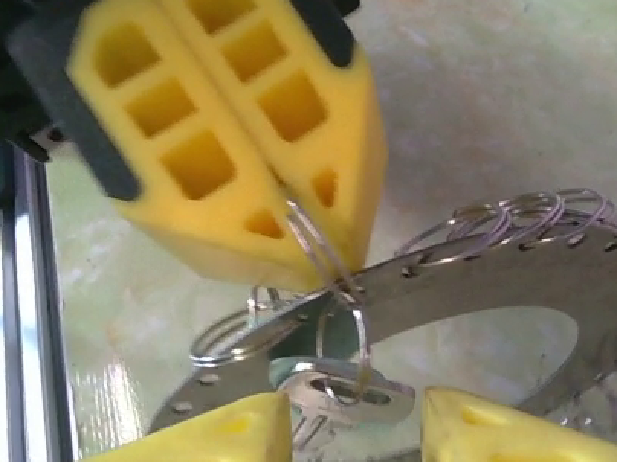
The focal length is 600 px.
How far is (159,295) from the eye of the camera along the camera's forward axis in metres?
0.34

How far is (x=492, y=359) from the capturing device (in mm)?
295

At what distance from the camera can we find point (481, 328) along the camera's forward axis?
0.30 meters

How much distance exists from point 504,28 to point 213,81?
36.8 centimetres

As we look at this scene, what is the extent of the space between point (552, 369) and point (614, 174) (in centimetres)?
12.9

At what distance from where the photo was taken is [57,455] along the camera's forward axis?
30.5cm

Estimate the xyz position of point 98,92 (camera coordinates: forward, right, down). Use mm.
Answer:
(102, -36, -24)

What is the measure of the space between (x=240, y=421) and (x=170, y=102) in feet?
0.18

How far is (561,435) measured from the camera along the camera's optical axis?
0.07m

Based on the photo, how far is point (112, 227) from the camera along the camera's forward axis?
1.207 ft

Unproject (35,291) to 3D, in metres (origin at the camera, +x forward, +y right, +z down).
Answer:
(0.354, -0.156, 0.035)

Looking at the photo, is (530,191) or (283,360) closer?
(283,360)

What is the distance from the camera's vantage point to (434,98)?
15.23 inches

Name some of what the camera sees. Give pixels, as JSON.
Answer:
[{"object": "key", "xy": [338, 389]}]

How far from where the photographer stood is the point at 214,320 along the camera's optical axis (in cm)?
32.6

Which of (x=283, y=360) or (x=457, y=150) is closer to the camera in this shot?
(x=283, y=360)

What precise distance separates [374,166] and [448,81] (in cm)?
31.0

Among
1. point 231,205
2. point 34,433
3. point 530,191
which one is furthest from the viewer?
point 530,191
